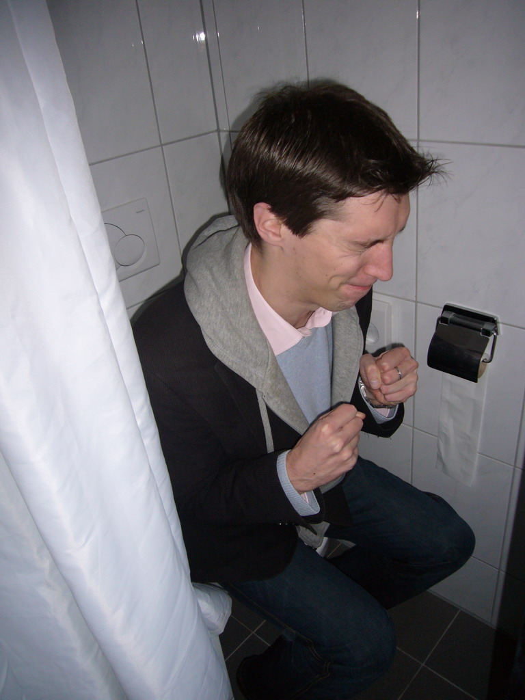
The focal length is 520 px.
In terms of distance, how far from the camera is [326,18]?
108 centimetres

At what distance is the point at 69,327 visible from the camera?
576 millimetres

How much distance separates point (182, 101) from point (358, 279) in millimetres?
753

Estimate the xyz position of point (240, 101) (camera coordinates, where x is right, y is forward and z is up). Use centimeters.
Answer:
(-6, 135, 65)

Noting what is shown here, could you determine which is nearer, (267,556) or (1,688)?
(1,688)

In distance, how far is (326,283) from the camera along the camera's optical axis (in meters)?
0.97

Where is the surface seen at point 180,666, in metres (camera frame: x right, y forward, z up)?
(-0.13, 0.82, -0.50)

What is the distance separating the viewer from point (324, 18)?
1.08 m

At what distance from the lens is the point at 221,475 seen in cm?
107

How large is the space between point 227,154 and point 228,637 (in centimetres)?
141

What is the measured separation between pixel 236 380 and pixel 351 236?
0.36m

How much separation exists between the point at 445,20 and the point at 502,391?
0.75 metres

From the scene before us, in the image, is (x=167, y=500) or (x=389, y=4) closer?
(x=167, y=500)

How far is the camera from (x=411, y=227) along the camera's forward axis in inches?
44.8

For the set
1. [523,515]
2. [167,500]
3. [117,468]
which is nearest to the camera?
[117,468]

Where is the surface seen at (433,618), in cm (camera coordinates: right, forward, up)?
(51, 153, -79)

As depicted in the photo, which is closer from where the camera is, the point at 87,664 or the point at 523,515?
the point at 87,664

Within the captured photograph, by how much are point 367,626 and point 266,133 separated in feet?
3.18

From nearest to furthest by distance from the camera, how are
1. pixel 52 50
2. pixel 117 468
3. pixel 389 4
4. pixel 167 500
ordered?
pixel 52 50, pixel 117 468, pixel 167 500, pixel 389 4

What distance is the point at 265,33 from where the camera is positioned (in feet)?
3.95

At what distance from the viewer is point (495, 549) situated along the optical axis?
4.53 ft

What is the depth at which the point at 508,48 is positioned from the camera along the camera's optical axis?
87cm

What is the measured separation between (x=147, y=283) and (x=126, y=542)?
86 cm
